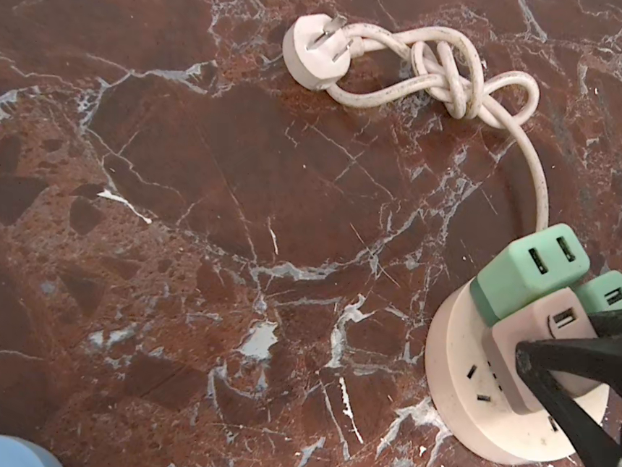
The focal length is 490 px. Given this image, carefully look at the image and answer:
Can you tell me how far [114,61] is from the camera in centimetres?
29.7

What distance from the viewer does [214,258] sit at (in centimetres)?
26.1

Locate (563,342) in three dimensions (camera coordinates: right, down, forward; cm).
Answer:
(9.5, 3.8, 16.6)

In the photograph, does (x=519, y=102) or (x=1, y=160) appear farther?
(x=519, y=102)

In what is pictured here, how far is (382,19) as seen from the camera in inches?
13.88

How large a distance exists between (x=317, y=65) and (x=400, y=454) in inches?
8.07

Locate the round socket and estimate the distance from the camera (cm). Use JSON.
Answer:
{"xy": [476, 417], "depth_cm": 22.4}

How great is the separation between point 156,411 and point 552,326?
6.98 inches

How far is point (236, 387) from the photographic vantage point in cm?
23.6

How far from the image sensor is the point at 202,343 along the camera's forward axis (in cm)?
24.2

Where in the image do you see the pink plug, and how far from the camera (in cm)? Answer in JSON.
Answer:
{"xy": [509, 358], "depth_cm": 20.1}

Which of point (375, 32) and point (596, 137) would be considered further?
point (596, 137)

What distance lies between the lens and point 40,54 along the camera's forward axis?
290mm

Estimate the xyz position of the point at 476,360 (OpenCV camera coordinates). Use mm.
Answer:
(84, 60, 231)

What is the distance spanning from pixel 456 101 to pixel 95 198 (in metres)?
0.204

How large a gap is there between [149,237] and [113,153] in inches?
1.82

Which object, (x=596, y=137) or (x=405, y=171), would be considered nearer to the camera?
(x=405, y=171)

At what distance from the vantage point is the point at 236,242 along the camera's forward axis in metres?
0.267

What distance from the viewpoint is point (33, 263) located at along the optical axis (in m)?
0.245
